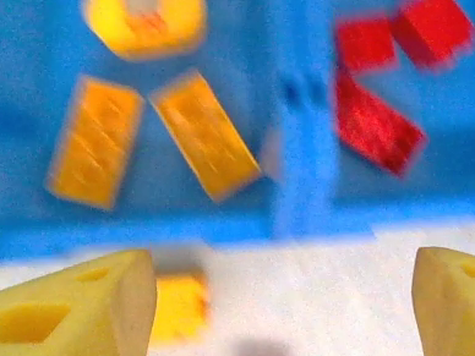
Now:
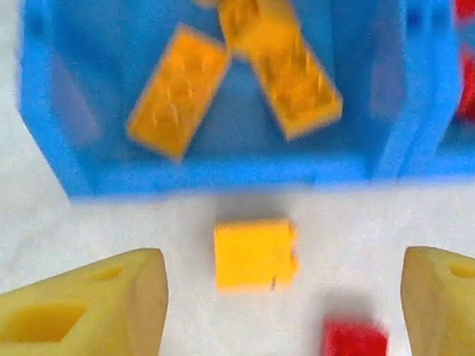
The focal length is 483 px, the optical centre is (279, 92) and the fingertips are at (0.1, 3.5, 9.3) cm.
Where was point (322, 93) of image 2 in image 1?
[235, 150]
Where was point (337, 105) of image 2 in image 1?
[254, 164]
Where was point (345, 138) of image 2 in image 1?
[258, 195]
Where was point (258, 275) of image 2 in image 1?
[170, 328]
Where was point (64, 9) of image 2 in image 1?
out of view
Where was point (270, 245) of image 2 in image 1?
[180, 298]
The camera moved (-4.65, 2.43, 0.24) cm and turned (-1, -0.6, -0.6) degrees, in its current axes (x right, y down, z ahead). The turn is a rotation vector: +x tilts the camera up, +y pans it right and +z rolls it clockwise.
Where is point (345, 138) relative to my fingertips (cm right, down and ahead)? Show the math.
In image 1: (258, 195)
Lens distortion: small
Corrected for the turn = (258, 195) rotated by (1, 0.6, 0.6) degrees = (262, 186)
Disparity in x = 262 - 345 = -83 px
Pixels from centre = 262 - 279 = -17 px
Depth = (focal length · move right - pixels from centre · move ahead) / disparity = (483 · (-4.65) - (-17) · 0.24) / (-83) = (-2245.95 - (-4.08)) / (-83) = -2241.87 / (-83) = 27.0 cm
Right of the camera = (x - centre x) · depth / focal length = (345 - 279) · 27.0 / 483 = 3.7 cm
Down from the camera = (y - centre y) · depth / focal length = (138 - 92) · 27.0 / 483 = 2.6 cm
Offset = (right, down, depth) - fingertips = (3.7, 2.6, 27.0) - (0.1, 3.5, 9.3) = (3.6, -0.9, 17.7) cm
Between the fingers? no
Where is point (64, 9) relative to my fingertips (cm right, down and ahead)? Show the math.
In image 1: out of view, so can't triangulate
Depth by eye ≈ 18.9 cm
Right of the camera = (x - centre x) · depth / focal length = (64 - 279) · 18.9 / 483 = -8.4 cm
Down from the camera = (y - centre y) · depth / focal length = (9 - 92) · 18.9 / 483 = -3.2 cm
Offset = (right, down, depth) - fingertips = (-8.4, -3.2, 18.9) - (0.1, 3.5, 9.3) = (-8.5, -6.7, 9.6) cm
Between the fingers? no
